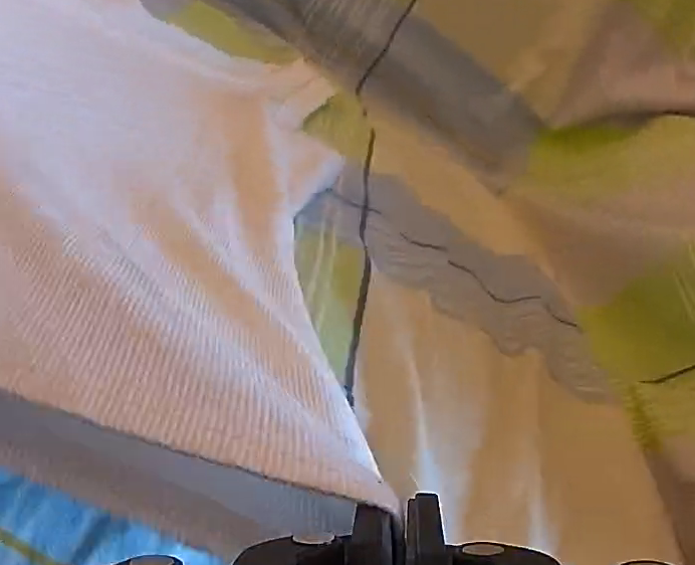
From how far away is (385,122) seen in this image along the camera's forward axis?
1.957 ft

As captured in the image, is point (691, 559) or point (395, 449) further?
point (691, 559)

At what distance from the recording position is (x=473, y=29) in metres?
0.635

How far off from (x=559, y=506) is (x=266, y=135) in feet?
0.742

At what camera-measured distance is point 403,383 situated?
27.6cm

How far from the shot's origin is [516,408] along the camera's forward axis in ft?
1.021

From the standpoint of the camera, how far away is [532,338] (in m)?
0.385

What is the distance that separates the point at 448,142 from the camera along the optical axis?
656 millimetres

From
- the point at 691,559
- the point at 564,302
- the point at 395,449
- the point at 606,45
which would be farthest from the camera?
the point at 606,45

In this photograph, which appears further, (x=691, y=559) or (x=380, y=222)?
(x=380, y=222)

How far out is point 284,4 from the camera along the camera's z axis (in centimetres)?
61.1

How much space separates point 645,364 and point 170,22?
39.5 cm

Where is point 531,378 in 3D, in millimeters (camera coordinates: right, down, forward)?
(86, 44, 343)

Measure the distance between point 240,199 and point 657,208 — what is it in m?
0.341

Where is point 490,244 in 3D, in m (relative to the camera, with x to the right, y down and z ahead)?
(0.093, -0.025, 0.488)

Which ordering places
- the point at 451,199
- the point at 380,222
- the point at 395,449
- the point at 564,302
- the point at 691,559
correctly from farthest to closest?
the point at 451,199 → the point at 564,302 → the point at 380,222 → the point at 691,559 → the point at 395,449

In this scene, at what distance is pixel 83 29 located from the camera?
1.246 feet

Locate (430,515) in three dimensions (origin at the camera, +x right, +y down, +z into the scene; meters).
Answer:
(0.013, 0.038, 0.120)

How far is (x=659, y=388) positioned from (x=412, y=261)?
0.541ft

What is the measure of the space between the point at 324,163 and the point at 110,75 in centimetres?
11.7

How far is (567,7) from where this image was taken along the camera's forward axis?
0.628 metres

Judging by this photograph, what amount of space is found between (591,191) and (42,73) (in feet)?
1.407
